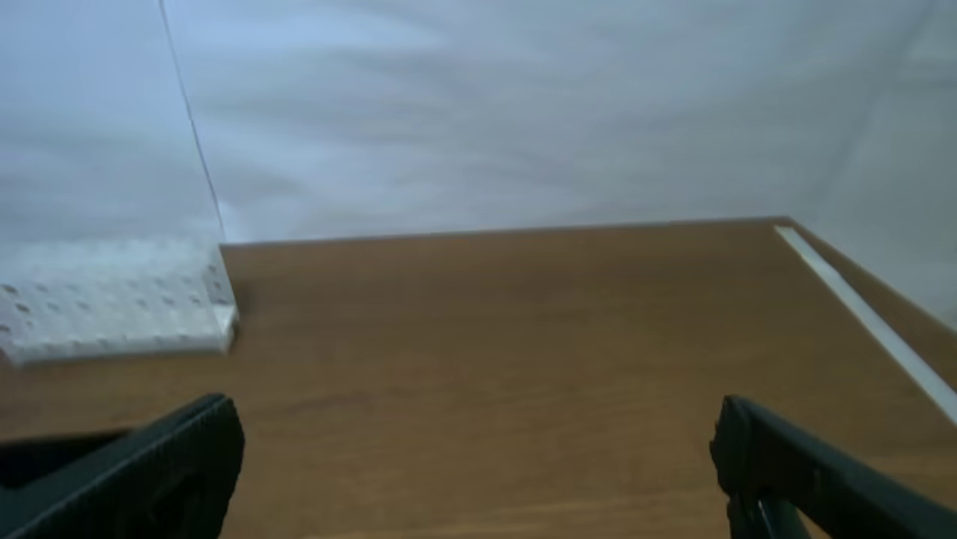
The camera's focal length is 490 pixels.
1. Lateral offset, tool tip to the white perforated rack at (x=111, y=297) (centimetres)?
32.5 centimetres to the left
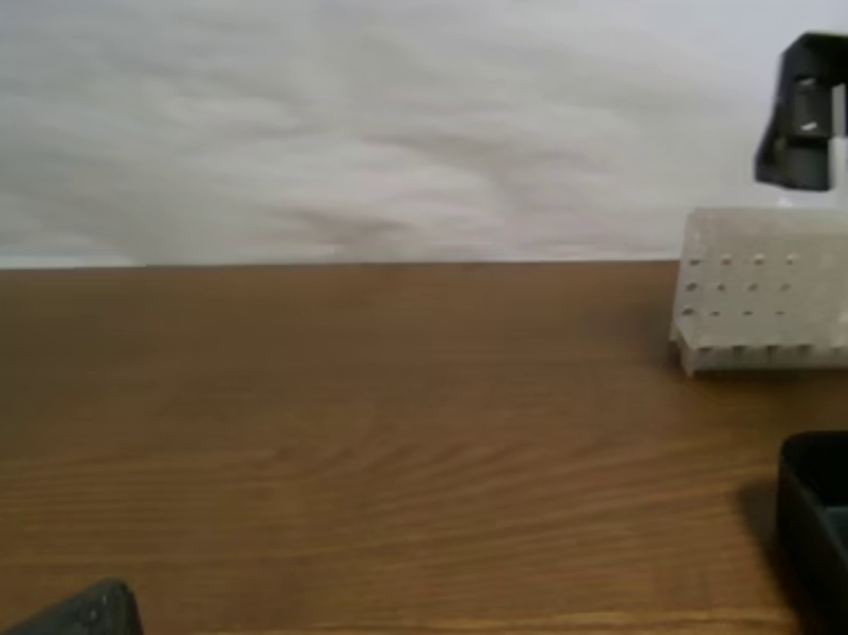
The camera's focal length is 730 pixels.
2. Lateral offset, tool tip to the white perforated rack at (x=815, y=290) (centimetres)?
19.4 centimetres to the right
